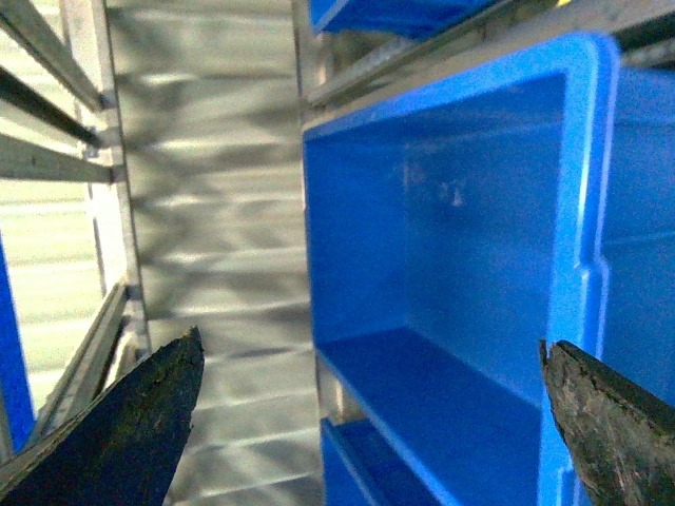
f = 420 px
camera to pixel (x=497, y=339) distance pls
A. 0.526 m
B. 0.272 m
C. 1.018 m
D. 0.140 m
A. 0.526 m

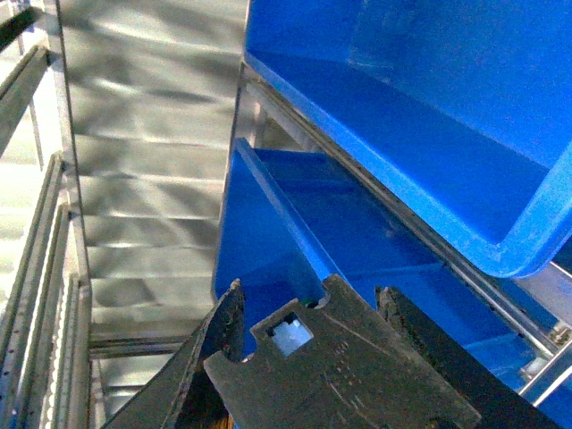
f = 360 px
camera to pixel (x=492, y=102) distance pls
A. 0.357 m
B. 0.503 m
A. 0.357 m

